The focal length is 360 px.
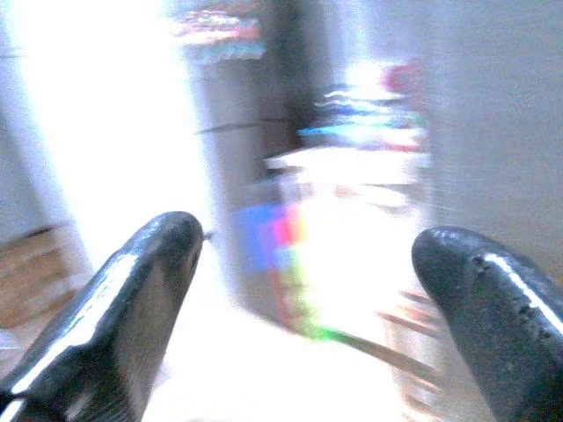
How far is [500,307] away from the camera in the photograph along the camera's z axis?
6.9cm

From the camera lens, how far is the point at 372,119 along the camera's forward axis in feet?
3.160

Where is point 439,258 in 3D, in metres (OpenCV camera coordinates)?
(0.040, 0.013, 0.089)

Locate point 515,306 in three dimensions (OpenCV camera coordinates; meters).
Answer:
(0.044, 0.019, 0.066)

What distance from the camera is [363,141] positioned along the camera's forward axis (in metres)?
0.929

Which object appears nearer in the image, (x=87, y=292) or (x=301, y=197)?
(x=87, y=292)

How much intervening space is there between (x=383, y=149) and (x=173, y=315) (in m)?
0.897

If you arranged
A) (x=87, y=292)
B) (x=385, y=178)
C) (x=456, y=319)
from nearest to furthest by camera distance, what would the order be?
(x=87, y=292) < (x=456, y=319) < (x=385, y=178)

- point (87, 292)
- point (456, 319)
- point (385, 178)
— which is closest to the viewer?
point (87, 292)

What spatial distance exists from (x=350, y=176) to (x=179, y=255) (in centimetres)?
89.9

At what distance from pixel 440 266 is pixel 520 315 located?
0.025 m

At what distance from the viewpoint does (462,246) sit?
0.081 m

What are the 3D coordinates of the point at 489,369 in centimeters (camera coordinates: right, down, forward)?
(4.4, 3.4, 7.3)

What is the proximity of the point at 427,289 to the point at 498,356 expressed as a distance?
0.095 feet

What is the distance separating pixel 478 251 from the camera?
0.252 ft

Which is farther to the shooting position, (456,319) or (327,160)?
(327,160)

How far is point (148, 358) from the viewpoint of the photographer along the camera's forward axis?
0.071 metres

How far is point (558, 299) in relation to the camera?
6.3cm

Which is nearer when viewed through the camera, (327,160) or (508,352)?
(508,352)

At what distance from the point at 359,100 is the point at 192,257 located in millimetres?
979

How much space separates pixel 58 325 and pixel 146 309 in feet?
0.048

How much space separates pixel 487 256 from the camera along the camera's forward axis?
75 millimetres

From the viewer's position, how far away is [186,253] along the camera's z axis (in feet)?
0.293
